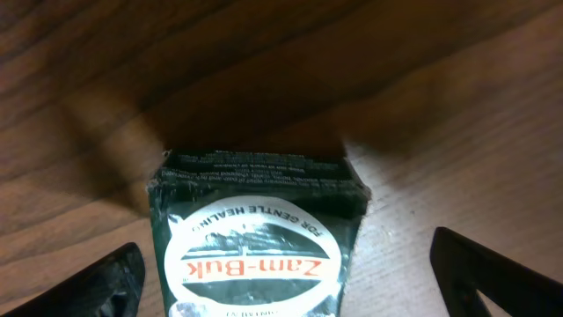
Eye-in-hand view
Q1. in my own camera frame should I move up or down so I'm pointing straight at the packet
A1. up

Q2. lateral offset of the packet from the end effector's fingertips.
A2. left: 0.6 cm

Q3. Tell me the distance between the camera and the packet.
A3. 8.1 cm

